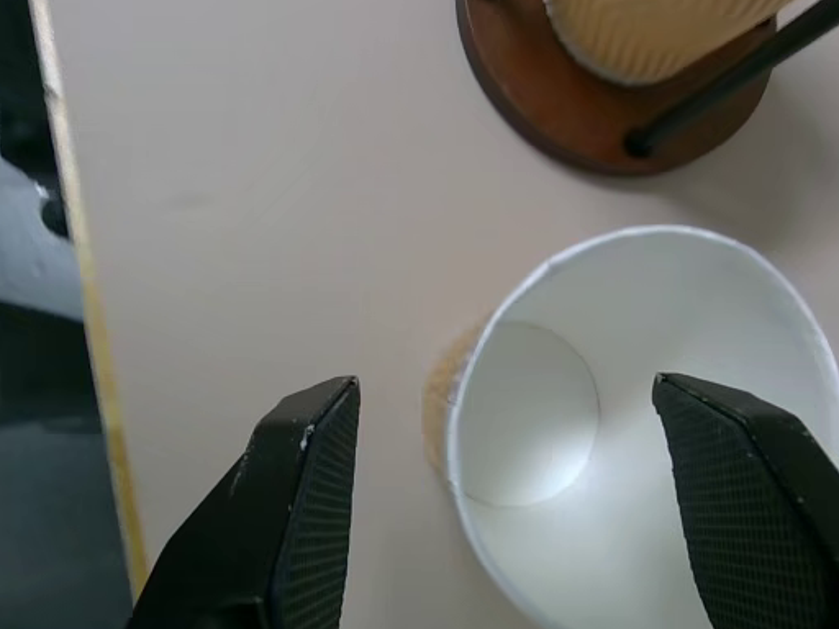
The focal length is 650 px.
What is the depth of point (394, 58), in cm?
19.5
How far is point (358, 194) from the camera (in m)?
0.189
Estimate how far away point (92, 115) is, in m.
0.176
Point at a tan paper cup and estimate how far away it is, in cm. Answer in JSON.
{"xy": [543, 431], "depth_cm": 19.2}
